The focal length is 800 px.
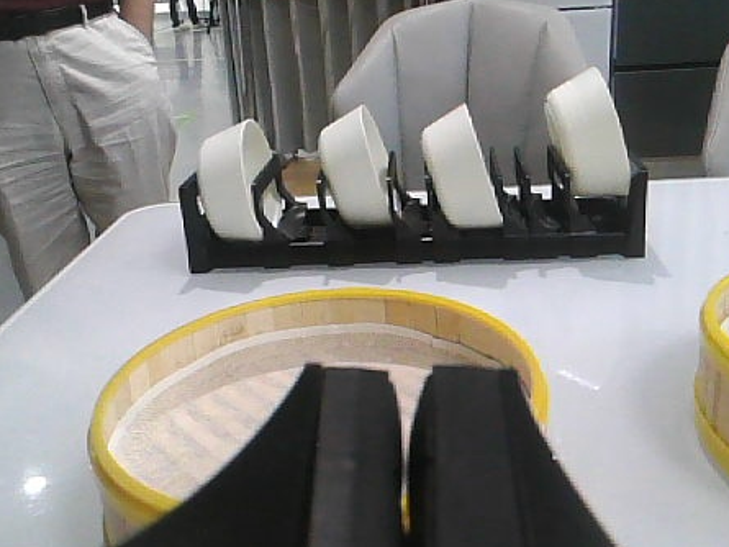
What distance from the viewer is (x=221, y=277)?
0.714 meters

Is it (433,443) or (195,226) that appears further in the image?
(195,226)

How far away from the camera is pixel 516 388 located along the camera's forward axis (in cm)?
10.8

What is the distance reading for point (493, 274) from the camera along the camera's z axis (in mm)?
678

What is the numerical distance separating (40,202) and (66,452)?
3.643 ft

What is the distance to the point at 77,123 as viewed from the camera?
1.447 metres

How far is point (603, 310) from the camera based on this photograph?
59.9cm

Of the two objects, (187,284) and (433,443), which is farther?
(187,284)

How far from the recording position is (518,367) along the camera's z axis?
417 mm

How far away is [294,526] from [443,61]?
1.488 metres

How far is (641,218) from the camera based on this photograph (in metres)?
0.675

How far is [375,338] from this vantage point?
0.503 metres

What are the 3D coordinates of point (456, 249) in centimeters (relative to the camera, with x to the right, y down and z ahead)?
(8.1, -2.1, 70.1)

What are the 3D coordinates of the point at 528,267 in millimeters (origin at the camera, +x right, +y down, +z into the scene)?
(141, -5, 684)

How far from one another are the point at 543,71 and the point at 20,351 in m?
1.078

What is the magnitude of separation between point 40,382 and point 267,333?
172 millimetres

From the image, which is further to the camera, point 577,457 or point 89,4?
point 89,4

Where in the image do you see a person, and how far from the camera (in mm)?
(30, 69), 1374 mm
